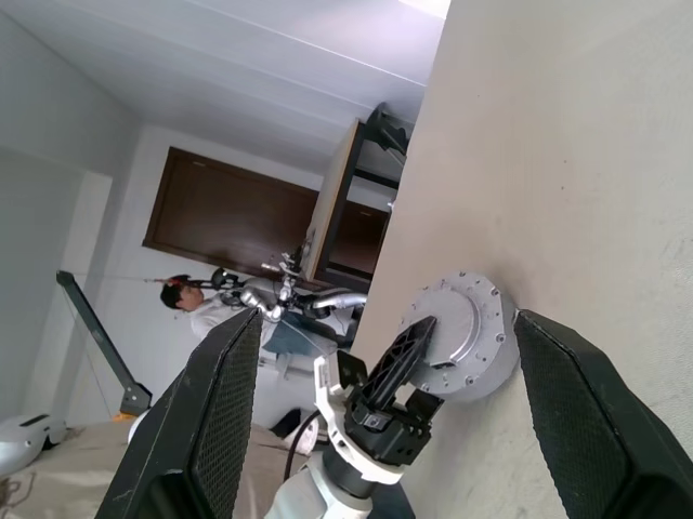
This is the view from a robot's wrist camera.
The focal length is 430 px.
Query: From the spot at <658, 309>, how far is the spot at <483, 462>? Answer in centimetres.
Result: Around 15.0 centimetres.
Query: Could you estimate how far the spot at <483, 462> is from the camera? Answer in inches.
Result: I'd say 10.9 inches.
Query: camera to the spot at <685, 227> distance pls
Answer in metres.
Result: About 0.186 metres from the camera.
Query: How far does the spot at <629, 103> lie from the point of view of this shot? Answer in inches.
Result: It's roughly 9.4 inches from the lens.
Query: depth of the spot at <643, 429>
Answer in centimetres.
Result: Roughly 6.6 centimetres from the viewpoint.
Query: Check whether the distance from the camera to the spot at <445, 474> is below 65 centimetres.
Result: yes
